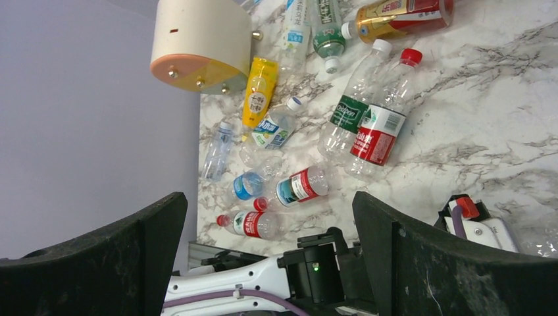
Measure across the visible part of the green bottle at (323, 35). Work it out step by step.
Actual size ≈ 5.5 cm
Edges: (313, 37), (341, 34)
Size in pixels = sqrt((341 - 313)^2 + (37 - 34)^2) = 28 px
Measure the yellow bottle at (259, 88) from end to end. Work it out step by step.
Actual size ≈ 16.7 cm
Edges: (250, 127), (267, 60)
Size in pixels = sqrt((267 - 250)^2 + (127 - 60)^2) = 69 px
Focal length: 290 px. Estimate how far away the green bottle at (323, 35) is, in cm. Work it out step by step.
Distance from the camera = focal length * actual size / size in pixels = 290 * 5.5 / 28 = 57.0 cm
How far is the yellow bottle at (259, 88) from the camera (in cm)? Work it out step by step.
Distance from the camera = focal length * actual size / size in pixels = 290 * 16.7 / 69 = 70.2 cm
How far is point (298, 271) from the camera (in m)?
0.333
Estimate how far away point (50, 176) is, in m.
0.723
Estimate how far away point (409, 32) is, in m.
0.469
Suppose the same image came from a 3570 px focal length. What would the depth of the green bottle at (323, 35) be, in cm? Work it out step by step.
Distance from the camera = focal length * actual size / size in pixels = 3570 * 5.5 / 28 = 701.2 cm
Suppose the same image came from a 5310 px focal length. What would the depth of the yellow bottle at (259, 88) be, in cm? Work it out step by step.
Distance from the camera = focal length * actual size / size in pixels = 5310 * 16.7 / 69 = 1285.2 cm
